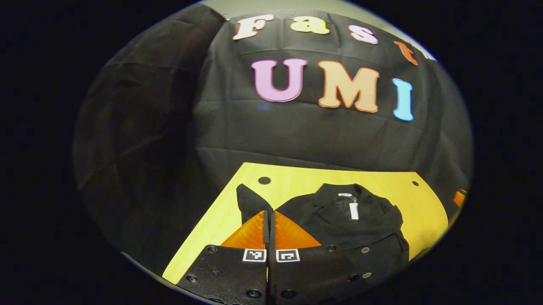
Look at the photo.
Distance from camera: which is greater, the spot at pixel (163, 143) or the spot at pixel (191, 187)?
the spot at pixel (191, 187)
Work out which of the spot at pixel (287, 178) and the spot at pixel (233, 210) is closer to the camera.
the spot at pixel (233, 210)
Estimate depth: the spot at pixel (313, 241).
about 8 cm
What's the depth to the spot at pixel (301, 90)?
about 58 cm
What distance is the spot at pixel (312, 89) from the camera at?
about 56 cm
